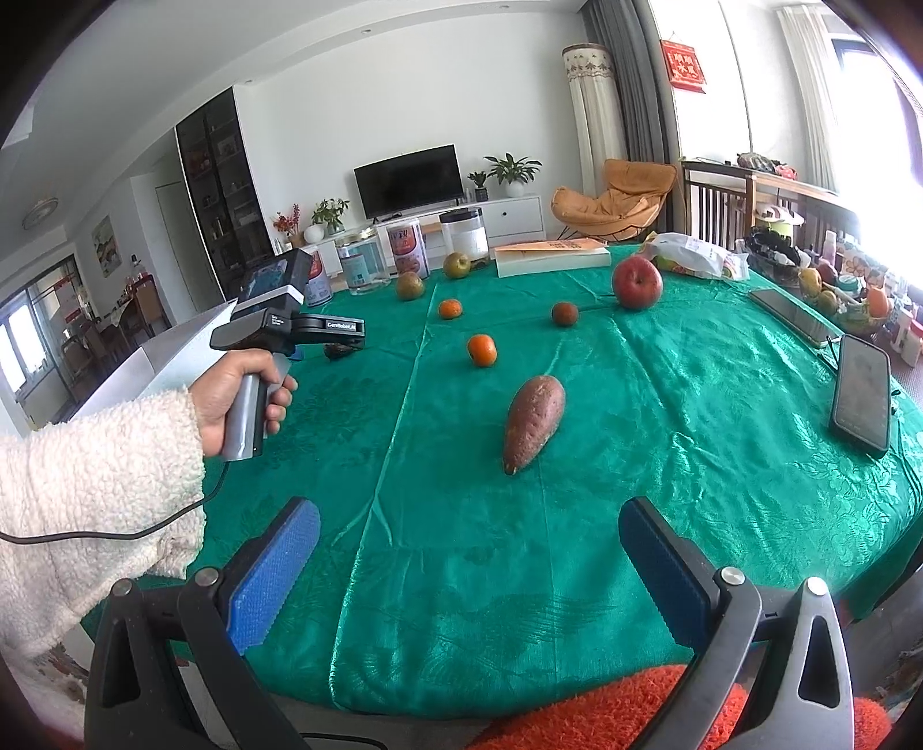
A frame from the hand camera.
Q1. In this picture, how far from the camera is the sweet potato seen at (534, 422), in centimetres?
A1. approximately 24.2cm

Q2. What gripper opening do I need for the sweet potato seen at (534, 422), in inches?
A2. approximately 1.4in

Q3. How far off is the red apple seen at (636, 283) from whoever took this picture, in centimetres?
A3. approximately 38.4cm

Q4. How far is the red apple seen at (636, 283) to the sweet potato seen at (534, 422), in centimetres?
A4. approximately 26.5cm

